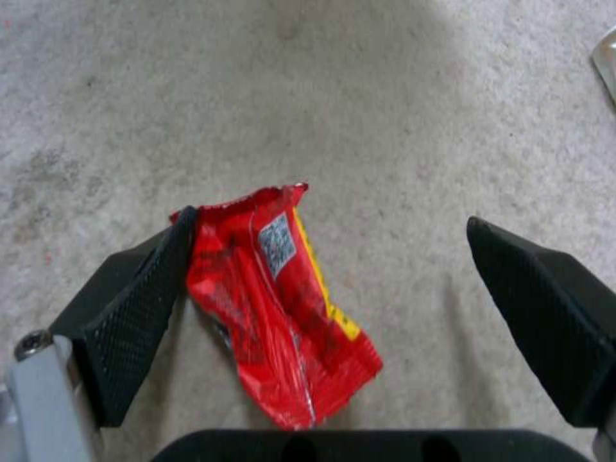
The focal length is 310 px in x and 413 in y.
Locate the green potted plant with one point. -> The camera can't see the green potted plant from here.
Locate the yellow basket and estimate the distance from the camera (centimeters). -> No yellow basket in view, so I can't say.
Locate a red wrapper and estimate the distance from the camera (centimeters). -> (282, 308), 10.7cm
